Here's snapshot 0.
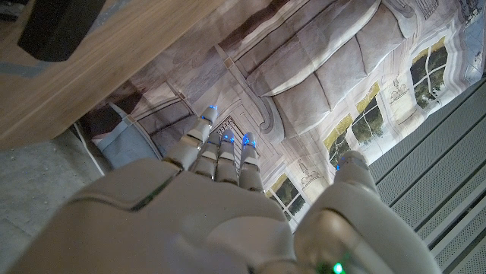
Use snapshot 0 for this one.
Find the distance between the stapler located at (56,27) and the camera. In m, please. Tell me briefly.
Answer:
The z-distance from the camera to the stapler located at (56,27) is 0.149 meters.
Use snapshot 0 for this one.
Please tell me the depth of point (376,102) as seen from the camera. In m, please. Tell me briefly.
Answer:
The range from the camera to point (376,102) is 0.725 meters.
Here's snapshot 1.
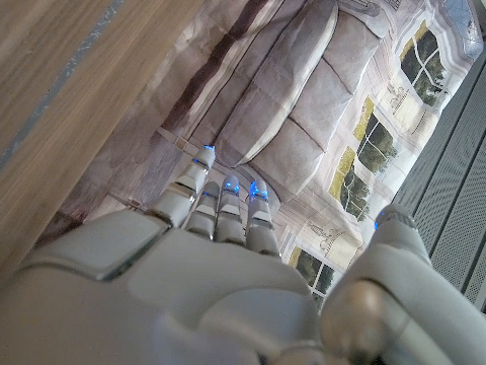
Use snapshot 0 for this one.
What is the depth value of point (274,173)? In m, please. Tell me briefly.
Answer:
The estimated depth of point (274,173) from the camera is 0.668 meters.
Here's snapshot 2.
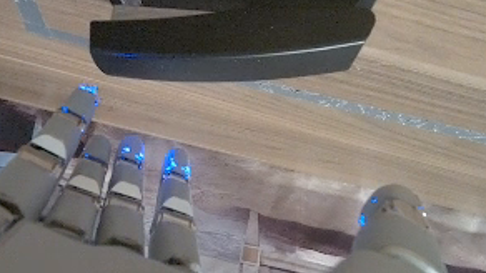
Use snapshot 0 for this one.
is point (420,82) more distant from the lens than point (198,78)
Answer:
yes
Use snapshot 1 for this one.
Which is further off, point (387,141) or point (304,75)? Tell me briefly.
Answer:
Out of point (387,141) and point (304,75), the one further from the camera is point (387,141).
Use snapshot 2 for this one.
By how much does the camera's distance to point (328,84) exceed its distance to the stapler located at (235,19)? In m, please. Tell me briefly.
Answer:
Relative to the stapler located at (235,19), point (328,84) is further back by 0.125 meters.
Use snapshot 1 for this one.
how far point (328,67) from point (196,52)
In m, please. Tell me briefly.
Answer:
From point (328,67) to point (196,52) it is 0.347 meters.
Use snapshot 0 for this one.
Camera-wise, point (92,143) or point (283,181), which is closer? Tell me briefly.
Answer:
Comparing point (92,143) with point (283,181), the nearer to the camera is point (92,143).
